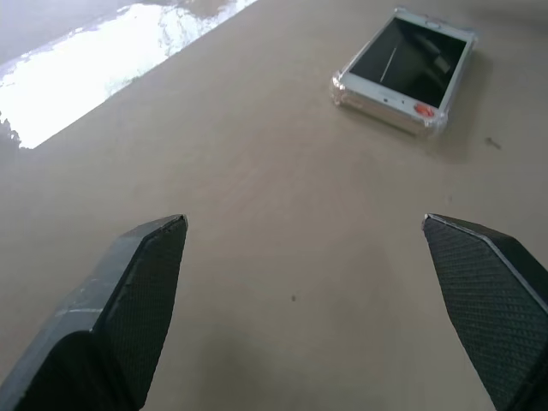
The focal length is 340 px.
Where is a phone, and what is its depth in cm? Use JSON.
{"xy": [379, 79], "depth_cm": 18.6}
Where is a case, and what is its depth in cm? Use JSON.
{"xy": [429, 128], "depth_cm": 17.4}
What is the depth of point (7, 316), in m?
0.096
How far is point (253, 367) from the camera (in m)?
0.091
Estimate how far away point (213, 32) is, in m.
0.210
